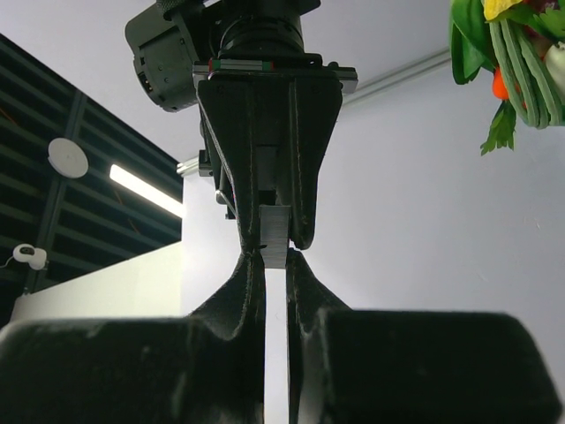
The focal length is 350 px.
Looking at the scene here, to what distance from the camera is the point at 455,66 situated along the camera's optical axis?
546 mm

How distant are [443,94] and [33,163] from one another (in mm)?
2003

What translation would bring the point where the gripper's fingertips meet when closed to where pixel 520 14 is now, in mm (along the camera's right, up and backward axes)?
(280, 251, -251)

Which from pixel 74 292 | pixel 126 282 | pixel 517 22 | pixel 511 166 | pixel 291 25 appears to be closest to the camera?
pixel 291 25

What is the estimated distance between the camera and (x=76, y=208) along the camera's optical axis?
1.933 metres

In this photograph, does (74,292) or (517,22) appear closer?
(517,22)

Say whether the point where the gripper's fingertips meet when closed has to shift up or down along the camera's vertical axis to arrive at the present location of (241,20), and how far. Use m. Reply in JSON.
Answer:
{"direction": "up", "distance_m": 0.139}

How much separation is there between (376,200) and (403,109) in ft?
0.770

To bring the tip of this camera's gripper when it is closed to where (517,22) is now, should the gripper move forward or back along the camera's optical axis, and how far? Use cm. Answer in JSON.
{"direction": "forward", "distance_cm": 26.1}

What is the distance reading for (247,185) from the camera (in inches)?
5.14

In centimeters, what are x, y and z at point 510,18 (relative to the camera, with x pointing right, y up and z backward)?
(28.2, 24.1, -42.5)

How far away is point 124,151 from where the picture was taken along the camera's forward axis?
7.216 ft

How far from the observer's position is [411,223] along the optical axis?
0.702m

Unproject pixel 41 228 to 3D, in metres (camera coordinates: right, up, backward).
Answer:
(-1.293, -0.077, -1.830)

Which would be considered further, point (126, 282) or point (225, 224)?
point (126, 282)

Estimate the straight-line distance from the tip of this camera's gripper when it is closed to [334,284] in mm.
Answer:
602

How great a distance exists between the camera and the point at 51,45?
703 mm

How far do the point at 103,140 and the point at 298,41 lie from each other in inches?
86.86

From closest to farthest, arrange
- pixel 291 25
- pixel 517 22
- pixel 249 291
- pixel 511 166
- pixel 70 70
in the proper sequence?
pixel 249 291 < pixel 291 25 < pixel 517 22 < pixel 511 166 < pixel 70 70

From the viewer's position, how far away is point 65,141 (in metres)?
1.848

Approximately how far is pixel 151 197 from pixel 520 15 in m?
2.128

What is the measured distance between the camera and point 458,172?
27.48 inches

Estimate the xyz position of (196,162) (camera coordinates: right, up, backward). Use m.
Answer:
(-0.253, 0.151, -1.009)

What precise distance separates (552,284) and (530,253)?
0.189 ft

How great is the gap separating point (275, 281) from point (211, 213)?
0.966 feet

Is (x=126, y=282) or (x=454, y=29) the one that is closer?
(x=454, y=29)

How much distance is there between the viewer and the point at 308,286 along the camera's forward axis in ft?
0.325
